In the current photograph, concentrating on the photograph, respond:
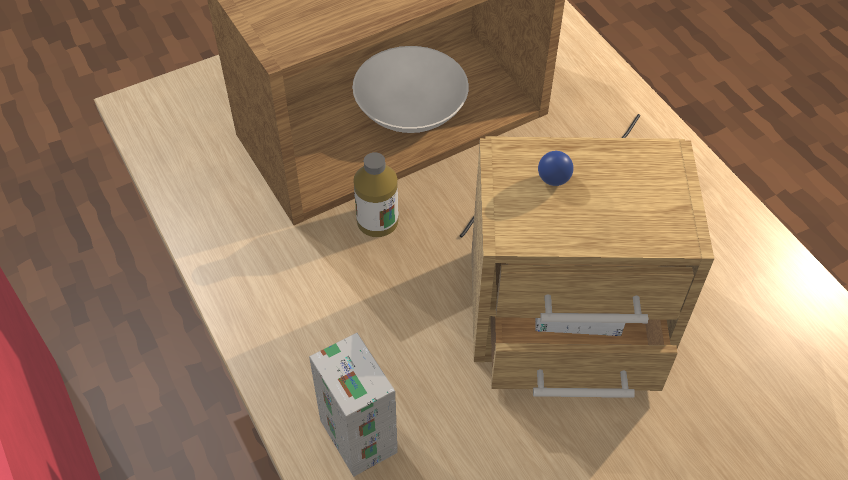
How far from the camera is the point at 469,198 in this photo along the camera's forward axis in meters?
1.527

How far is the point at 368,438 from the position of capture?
1198 mm

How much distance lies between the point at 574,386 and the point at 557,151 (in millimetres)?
318

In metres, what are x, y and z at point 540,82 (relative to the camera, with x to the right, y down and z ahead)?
(0.184, -0.248, 1.574)

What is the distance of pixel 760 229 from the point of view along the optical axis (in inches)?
58.85

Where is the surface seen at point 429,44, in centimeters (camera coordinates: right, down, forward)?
(0.9, -33.0, 168.8)

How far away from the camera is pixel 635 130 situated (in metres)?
1.613

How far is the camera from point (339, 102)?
63.88 inches

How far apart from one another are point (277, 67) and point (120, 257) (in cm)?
117.5

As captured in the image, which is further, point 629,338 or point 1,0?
point 1,0

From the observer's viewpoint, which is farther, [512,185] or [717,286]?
[717,286]

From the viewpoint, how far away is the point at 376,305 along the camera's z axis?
1.411 meters

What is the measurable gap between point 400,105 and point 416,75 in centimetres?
6.4

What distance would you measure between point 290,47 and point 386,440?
1.674 feet

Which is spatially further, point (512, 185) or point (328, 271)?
point (328, 271)

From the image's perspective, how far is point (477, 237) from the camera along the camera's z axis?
1297 mm

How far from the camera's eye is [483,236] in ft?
3.855
